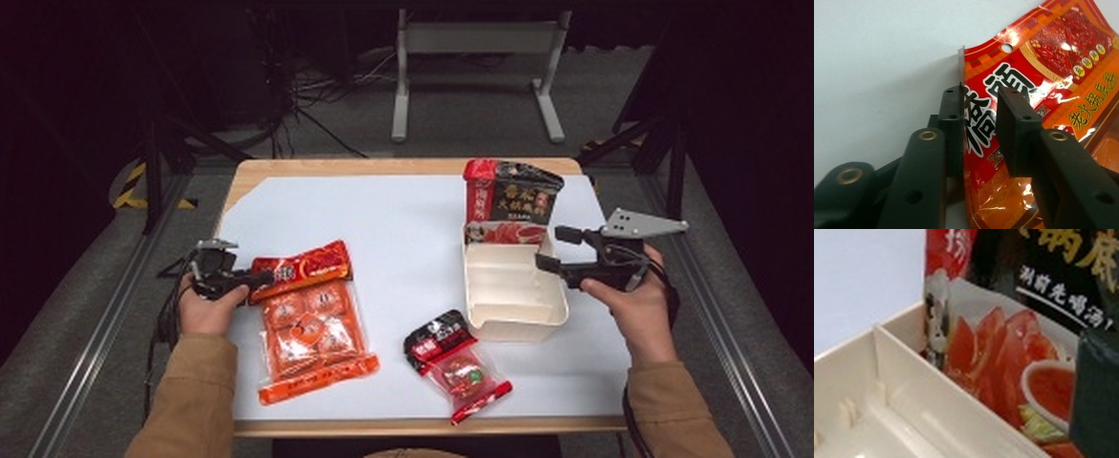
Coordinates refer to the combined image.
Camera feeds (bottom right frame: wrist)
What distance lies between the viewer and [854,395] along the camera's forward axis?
0.851ft

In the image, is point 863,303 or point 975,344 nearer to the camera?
point 975,344

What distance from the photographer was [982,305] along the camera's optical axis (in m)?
0.215

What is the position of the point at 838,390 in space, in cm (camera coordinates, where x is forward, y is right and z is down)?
(25.0, -6.6, 2.4)

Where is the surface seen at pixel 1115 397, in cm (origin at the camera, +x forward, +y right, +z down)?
(9.2, 2.5, 0.9)

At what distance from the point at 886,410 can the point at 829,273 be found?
0.496ft

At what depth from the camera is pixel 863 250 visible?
0.400m

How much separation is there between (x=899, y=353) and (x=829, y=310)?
0.125 metres

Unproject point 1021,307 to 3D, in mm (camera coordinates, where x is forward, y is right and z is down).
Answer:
(196, 20, -14)

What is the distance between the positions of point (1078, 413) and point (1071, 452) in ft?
0.287

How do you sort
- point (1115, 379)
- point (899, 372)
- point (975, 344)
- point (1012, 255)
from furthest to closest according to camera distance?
point (899, 372), point (975, 344), point (1012, 255), point (1115, 379)

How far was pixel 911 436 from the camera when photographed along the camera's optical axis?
0.262 metres

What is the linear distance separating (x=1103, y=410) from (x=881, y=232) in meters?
0.360

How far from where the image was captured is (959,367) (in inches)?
9.36

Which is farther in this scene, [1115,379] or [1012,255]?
[1012,255]

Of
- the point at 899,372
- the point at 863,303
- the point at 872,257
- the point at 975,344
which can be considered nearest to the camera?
the point at 975,344

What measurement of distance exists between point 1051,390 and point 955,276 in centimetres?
7.4

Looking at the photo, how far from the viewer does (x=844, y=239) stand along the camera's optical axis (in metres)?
0.413

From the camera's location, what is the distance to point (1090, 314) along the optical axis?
0.175m

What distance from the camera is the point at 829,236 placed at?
414 millimetres

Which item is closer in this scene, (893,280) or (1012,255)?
(1012,255)

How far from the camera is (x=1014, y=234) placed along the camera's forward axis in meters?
0.194

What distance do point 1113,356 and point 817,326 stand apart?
268mm
